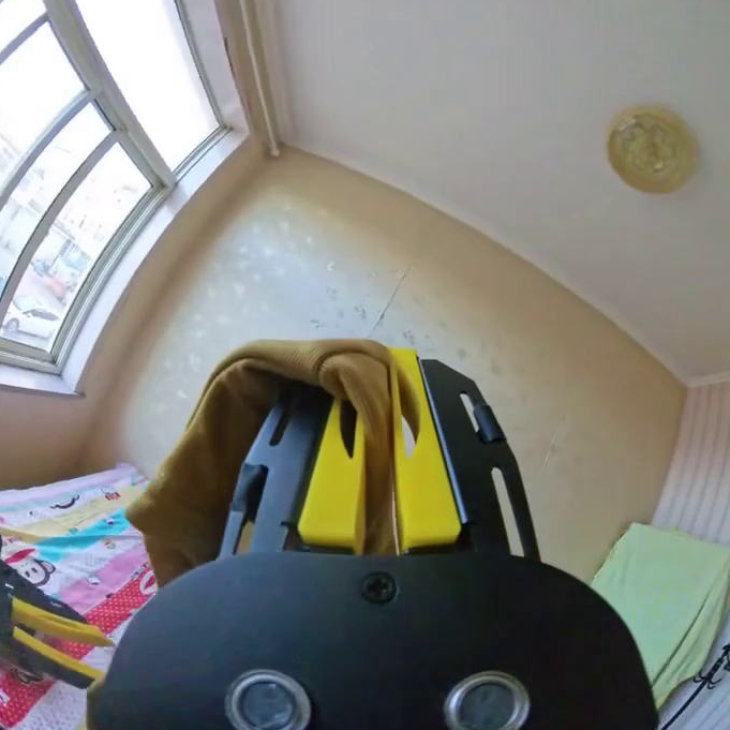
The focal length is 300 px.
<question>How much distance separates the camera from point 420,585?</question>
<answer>1.8 inches</answer>
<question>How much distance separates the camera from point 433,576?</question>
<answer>1.8 inches</answer>
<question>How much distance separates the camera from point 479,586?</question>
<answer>1.7 inches</answer>
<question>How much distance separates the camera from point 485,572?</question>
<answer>1.8 inches</answer>
